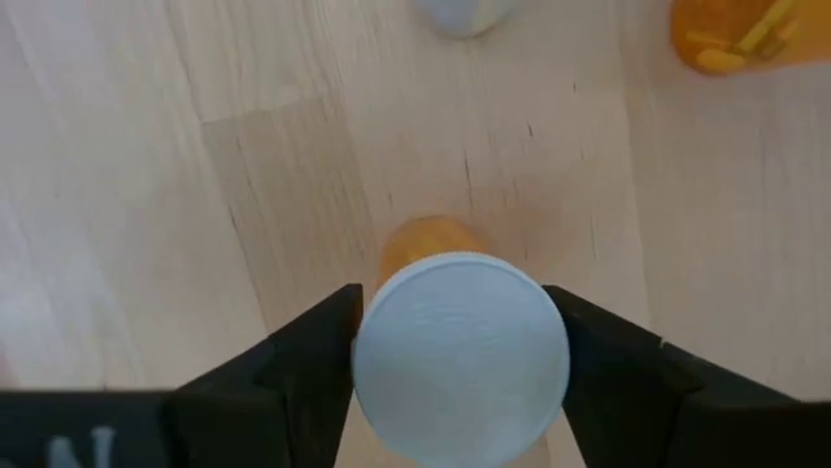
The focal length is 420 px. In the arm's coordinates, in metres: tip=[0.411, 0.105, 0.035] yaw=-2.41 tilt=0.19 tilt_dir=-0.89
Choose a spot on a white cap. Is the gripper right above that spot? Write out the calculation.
White cap: pixel (460, 359)
Going straight down, the gripper lands at: (453, 305)
Gap right in the picture ≈ -0.002 m
Gap up in the picture ≈ -0.001 m
Picture right, in the arm's axes = (cos(yaw), sin(yaw)) = (cos(-2.41), sin(-2.41)) = (-0.744, -0.668)
Picture up, in the arm's axes = (-sin(yaw), cos(yaw)) = (0.668, -0.744)
Move = gap right × picture right + gap up × picture up = -0.002 × (-0.744, -0.668) + (-0.001) × (0.668, -0.744) = (0.001, 0.002) m
Goal = tip + move = (0.411, 0.105) + (0.001, 0.002) = (0.412, 0.107) m
Distance to move = √(0.001² + 0.002²) = 0.002 m
Lined up (within 0.02 m)? 0.002 < 0.02, so yes
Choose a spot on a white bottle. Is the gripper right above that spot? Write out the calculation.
White bottle: pixel (465, 18)
Going straight down, the gripper lands at: (453, 305)
Gap right in the picture ≈ 0.005 m
Gap up in the picture ≈ 0.082 m
Picture right, in the arm's axes = (cos(yaw), sin(yaw)) = (cos(-2.41), sin(-2.41)) = (-0.744, -0.668)
Picture up, in the arm's axes = (-sin(yaw), cos(yaw)) = (0.668, -0.744)
Move = gap right × picture right + gap up × picture up = 0.005 × (-0.744, -0.668) + 0.082 × (0.668, -0.744) = (0.051, -0.064) m
Goal = tip + move = (0.411, 0.105) + (0.051, -0.064) = (0.462, 0.041) m
Distance to move = √(0.051² + (-0.064)²) = 0.082 m
Lined up (within 0.02 m)? 0.082 ≥ 0.02, so no
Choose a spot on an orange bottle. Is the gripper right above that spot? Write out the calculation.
Orange bottle: pixel (736, 37)
Going straight down, the gripper lands at: (453, 305)
Gap right in the picture ≈ 0.090 m
Gap up in the picture ≈ 0.076 m
Picture right, in the arm's axes = (cos(yaw), sin(yaw)) = (cos(-2.41), sin(-2.41)) = (-0.744, -0.668)
Picture up, in the arm's axes = (-sin(yaw), cos(yaw)) = (0.668, -0.744)
Move = gap right × picture right + gap up × picture up = 0.090 × (-0.744, -0.668) + 0.076 × (0.668, -0.744) = (-0.016, -0.117) m
Goal = tip + move = (0.411, 0.105) + (-0.016, -0.117) = (0.395, -0.012) m
Distance to move = √((-0.016)² + (-0.117)²) = 0.118 m
Lined up (within 0.02 m)? 0.118 ≥ 0.02, so no
